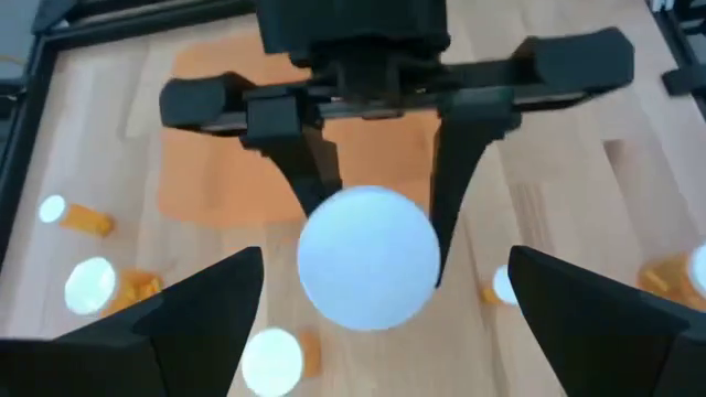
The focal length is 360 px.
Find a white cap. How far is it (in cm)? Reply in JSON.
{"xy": [368, 257], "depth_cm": 11.0}
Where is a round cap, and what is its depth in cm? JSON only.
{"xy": [89, 287], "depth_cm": 28.4}
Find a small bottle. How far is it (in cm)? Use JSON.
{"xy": [673, 276], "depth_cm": 25.5}
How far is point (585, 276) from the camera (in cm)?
8.2
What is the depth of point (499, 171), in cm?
33.8
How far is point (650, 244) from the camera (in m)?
0.298
